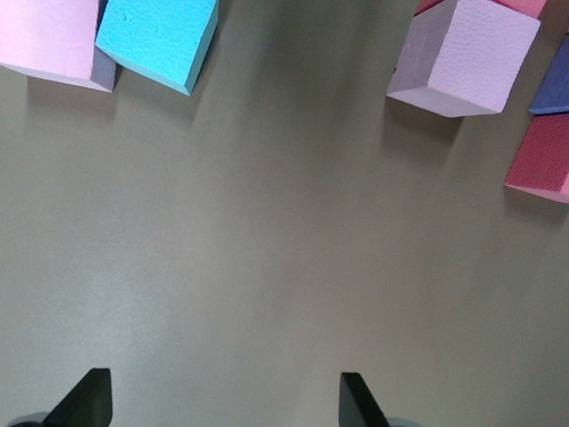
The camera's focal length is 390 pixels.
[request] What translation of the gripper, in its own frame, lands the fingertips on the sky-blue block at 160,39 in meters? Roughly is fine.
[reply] 0.05 metres to the left, 0.18 metres up, 0.09 metres forward
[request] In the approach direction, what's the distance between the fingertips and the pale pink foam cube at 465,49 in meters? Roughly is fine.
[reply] Around 0.10 metres
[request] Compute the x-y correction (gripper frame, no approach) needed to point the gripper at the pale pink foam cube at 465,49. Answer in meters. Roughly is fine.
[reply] 0.15 metres to the right, 0.18 metres up
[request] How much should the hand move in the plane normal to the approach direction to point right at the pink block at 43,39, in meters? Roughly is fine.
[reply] 0.12 metres to the left, 0.18 metres up
